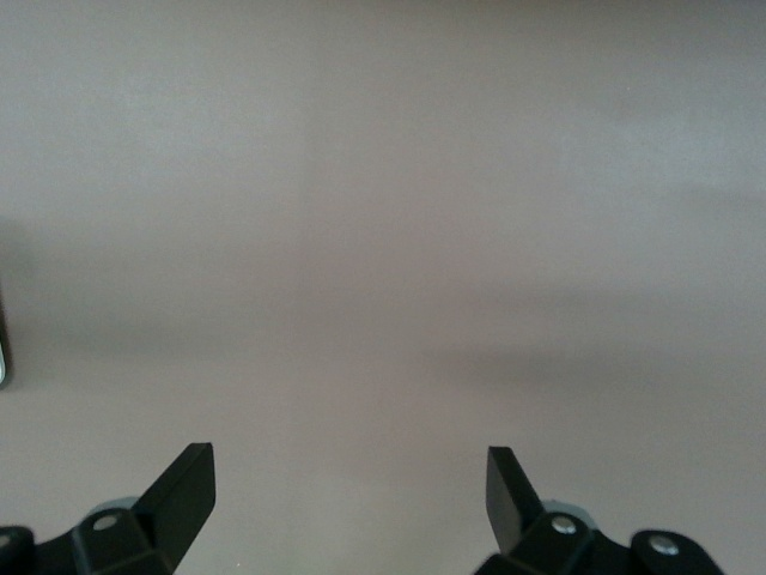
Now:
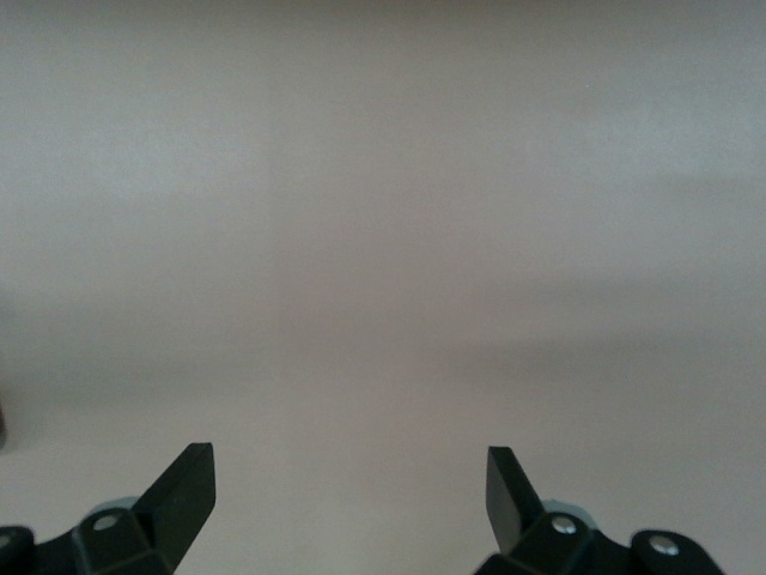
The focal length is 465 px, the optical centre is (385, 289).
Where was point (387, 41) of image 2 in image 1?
[437, 19]
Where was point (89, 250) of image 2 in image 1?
[114, 198]
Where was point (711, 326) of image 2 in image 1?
[716, 337]
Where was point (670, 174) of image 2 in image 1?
[698, 185]
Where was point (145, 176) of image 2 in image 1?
[178, 129]
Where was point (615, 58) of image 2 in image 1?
[660, 63]
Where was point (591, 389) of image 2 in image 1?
[594, 387]
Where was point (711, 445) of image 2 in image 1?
[700, 451]
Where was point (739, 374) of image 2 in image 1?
[736, 386]
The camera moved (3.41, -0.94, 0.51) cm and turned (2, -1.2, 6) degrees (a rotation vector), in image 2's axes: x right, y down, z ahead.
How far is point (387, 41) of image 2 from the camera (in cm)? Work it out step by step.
In image 1: (437, 19)
Lens distortion: small
With the camera's turn undone = (437, 19) rotated by (-2, 1.2, -6) degrees = (419, 35)
Shift in x = 419 − 387 = 32 px
Pixels from centre = 419 − 385 = 34 px
Depth = (focal length × move right − pixels from centre × move ahead) / shift = (465 × 3.41 − 34 × 0.51) / 32 = (1585.65 − 17.34) / 32 = 1568.31 / 32 = 49.0 cm
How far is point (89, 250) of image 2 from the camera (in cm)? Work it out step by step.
In image 1: (114, 198)
Lens distortion: small
With the camera's turn undone = (114, 198) rotated by (-2, 1.2, -6) degrees = (121, 243)
Shift in x = 121 − 89 = 32 px
Pixels from centre = 121 − 385 = -264 px
Depth = (focal length × move right − pixels from centre × move ahead) / shift = (465 × 3.41 − (-264) × 0.51) / 32 = (1585.65 − (-134.64)) / 32 = 1720.29 / 32 = 53.8 cm
